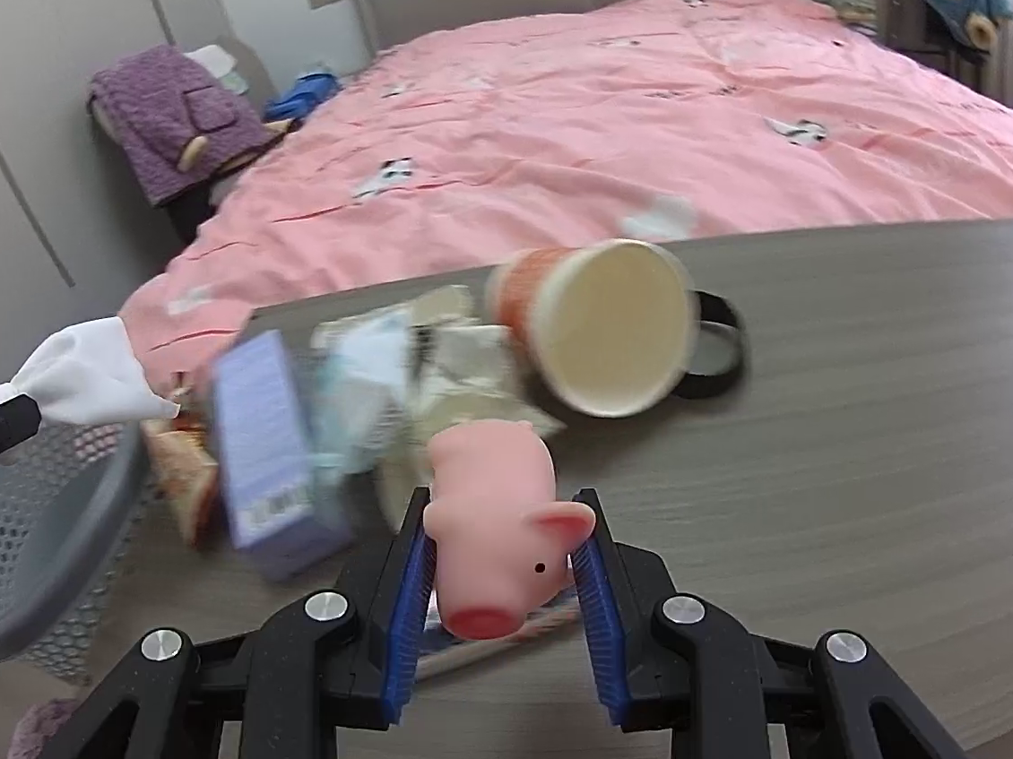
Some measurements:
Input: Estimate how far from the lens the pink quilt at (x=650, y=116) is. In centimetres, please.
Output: 68.3cm
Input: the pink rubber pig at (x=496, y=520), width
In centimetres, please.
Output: 3.1cm
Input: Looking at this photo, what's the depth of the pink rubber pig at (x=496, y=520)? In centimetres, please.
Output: 10.2cm
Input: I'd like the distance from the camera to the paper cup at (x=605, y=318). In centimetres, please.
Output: 21.8cm
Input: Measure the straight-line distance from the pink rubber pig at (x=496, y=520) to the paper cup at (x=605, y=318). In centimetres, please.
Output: 13.2cm
